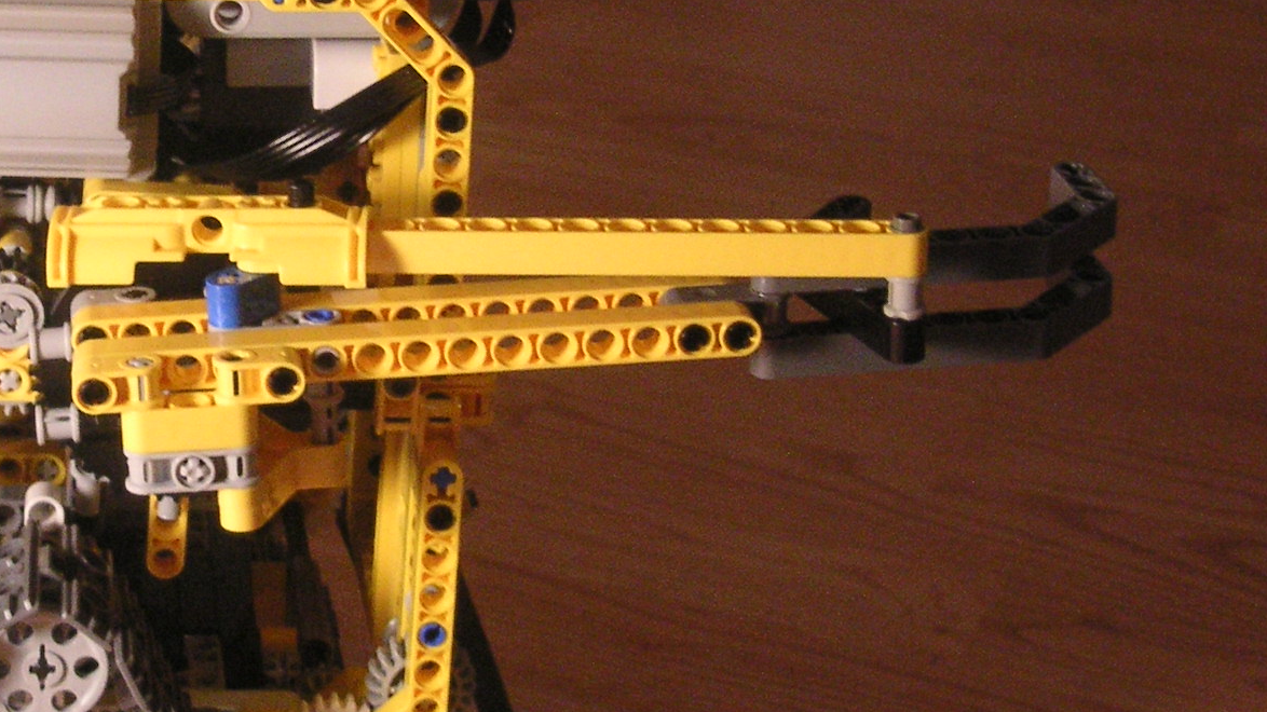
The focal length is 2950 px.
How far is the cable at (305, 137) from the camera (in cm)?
58.2
